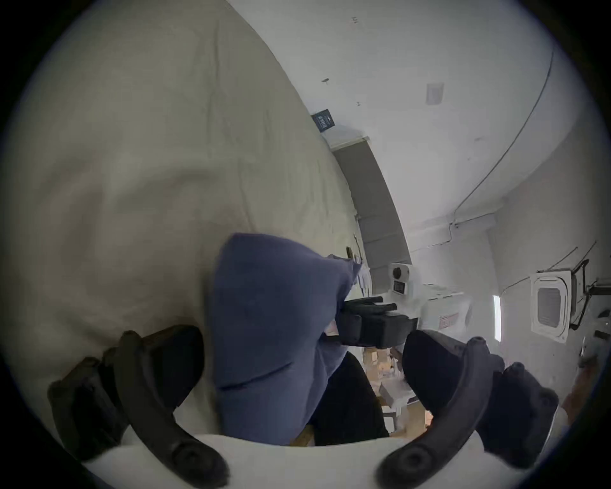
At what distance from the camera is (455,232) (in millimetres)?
4264

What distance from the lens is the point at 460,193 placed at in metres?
2.511

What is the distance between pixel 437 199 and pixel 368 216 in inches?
105.08

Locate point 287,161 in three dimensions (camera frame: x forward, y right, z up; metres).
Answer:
(0.279, -0.031, 0.139)

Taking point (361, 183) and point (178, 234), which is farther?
point (361, 183)

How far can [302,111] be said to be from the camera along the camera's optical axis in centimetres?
63.8

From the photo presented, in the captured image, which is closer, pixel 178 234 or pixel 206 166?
pixel 178 234

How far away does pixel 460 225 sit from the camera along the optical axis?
165.50 inches

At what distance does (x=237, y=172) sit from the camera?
0.487 feet

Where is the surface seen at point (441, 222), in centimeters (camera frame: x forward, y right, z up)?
(413.0, 383.6, 65.5)

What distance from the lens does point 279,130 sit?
0.281m

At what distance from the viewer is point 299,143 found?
0.395m

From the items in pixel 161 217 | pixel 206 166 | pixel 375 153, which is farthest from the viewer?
pixel 375 153

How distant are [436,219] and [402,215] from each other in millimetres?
1937

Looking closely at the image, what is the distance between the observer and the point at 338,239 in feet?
1.756

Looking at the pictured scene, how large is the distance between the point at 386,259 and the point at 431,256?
476.0cm

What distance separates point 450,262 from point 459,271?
410mm

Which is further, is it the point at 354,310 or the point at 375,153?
the point at 375,153

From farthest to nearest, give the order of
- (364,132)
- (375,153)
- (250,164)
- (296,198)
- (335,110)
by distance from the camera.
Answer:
1. (375,153)
2. (364,132)
3. (335,110)
4. (296,198)
5. (250,164)

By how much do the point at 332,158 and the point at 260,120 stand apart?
3.082 feet

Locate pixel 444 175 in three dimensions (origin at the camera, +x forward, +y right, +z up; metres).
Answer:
(1.921, 1.944, 0.973)

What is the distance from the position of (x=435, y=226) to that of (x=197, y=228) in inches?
228.72

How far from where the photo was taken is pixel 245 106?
7.19 inches
